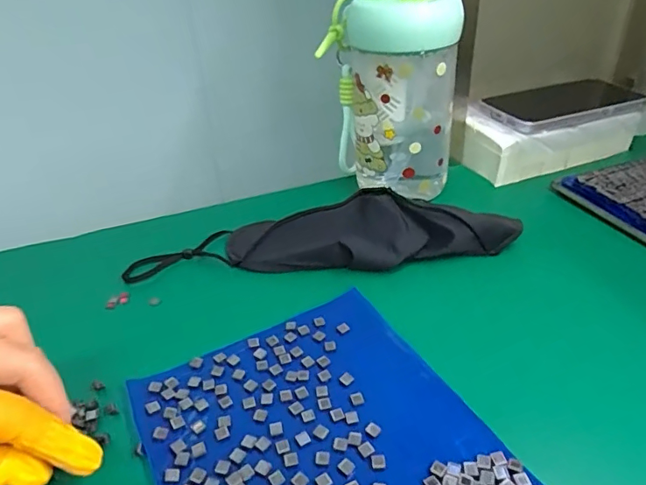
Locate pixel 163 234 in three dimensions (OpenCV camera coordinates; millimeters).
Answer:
(-139, -7, 423)

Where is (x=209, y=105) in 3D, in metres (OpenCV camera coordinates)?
(-0.187, -0.227, 0.804)

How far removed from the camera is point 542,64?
537 mm

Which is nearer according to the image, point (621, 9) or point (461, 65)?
point (461, 65)

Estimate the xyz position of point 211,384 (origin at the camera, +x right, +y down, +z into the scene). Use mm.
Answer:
(-62, 79, 270)

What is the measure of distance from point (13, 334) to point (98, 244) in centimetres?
20.8

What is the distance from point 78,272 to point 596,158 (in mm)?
488

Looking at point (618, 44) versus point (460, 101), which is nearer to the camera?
point (460, 101)

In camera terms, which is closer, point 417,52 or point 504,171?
point 417,52

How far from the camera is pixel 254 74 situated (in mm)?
801

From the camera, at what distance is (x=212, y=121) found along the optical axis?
0.826 metres

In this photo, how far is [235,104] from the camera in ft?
2.685

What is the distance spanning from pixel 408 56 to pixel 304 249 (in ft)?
0.521

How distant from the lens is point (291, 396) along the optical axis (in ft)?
0.854

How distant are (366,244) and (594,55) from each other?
1.259 feet

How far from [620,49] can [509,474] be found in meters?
0.503

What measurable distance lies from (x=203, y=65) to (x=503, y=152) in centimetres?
52.0

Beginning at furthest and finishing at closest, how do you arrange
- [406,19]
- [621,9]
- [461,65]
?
[621,9] > [461,65] > [406,19]

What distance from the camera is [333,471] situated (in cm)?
22.4

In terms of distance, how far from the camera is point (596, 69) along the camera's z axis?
0.540 meters

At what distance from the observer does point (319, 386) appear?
26.5cm

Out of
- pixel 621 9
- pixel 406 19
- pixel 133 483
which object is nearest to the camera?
pixel 133 483

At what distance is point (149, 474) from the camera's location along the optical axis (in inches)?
8.93
